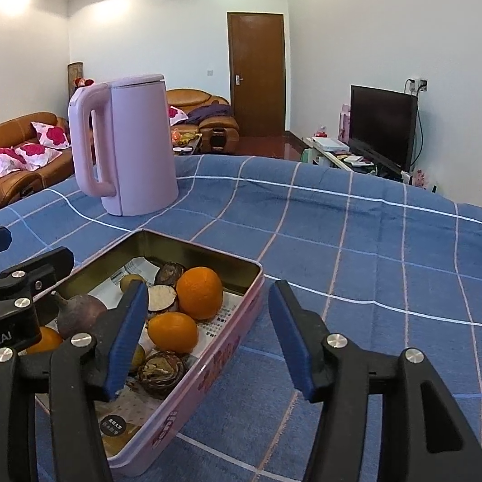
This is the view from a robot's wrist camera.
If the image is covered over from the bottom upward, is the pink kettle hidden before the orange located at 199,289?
no

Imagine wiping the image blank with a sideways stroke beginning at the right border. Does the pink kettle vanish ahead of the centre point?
no

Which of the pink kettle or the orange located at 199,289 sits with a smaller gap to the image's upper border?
the pink kettle

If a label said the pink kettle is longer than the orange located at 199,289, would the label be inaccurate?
no

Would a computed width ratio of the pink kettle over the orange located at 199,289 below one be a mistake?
yes

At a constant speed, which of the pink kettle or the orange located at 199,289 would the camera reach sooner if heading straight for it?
the orange

